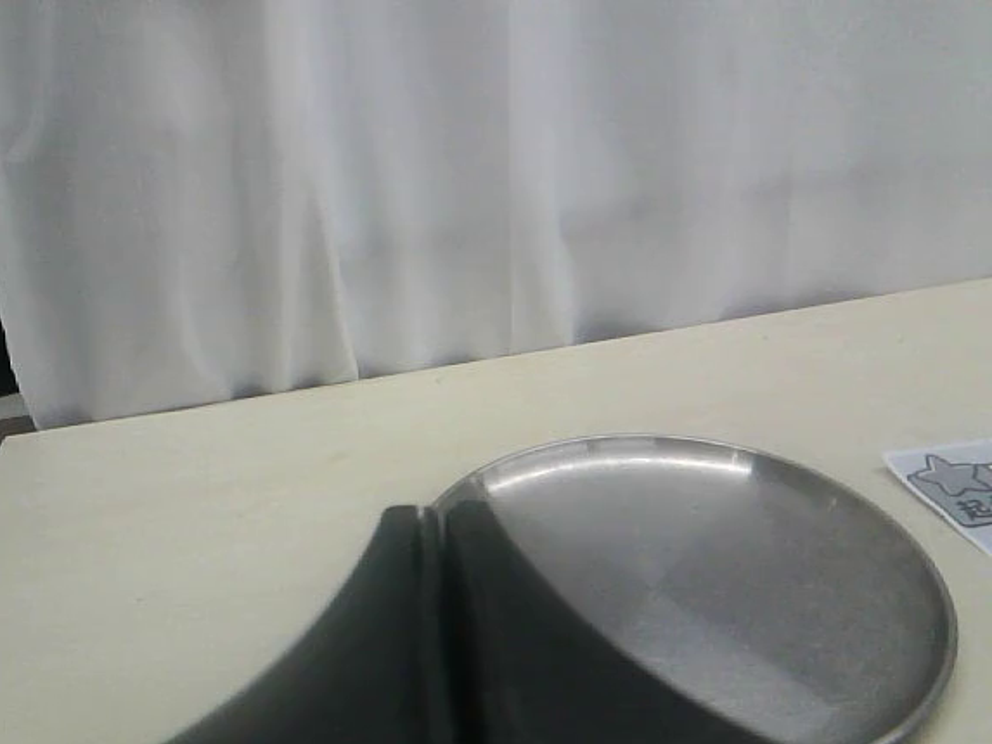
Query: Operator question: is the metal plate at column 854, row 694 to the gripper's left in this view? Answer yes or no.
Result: no
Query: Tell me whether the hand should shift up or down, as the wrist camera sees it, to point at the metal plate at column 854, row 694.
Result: Down, in its own frame.
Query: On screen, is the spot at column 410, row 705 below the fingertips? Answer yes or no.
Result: Yes.
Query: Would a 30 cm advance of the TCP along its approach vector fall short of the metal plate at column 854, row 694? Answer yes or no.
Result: no
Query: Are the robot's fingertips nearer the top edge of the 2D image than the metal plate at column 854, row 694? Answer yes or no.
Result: Yes.
